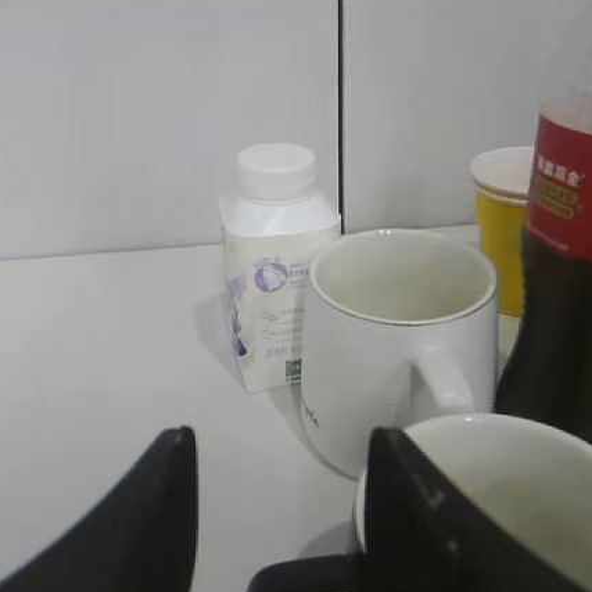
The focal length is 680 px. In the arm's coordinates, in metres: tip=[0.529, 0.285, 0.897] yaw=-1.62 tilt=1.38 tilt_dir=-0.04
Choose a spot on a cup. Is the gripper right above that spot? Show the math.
Cup: at (534, 520)
Spot straight below the gripper: below the picture
Offset right in the picture ≈ 0.079 m
Offset up in the picture ≈ 0.063 m
Picture right, in the arm's axes = (cos(yaw), sin(yaw)) = (cos(-1.62), sin(-1.62)) = (-0.049, -0.999)
Picture up, in the arm's axes = (-sin(yaw), cos(yaw)) = (0.999, -0.049)
Move = offset right × picture right + offset up × picture up = 0.079 × (-0.049, -0.999) + 0.063 × (0.999, -0.049) = (0.059, -0.082) m
Goal = tip + move = (0.529, 0.285) + (0.059, -0.082) = (0.588, 0.203) m
Distance to move = √(0.059² + (-0.082)²) = 0.101 m
Lined up (within 0.02 m)? 0.101 ≥ 0.02, so no
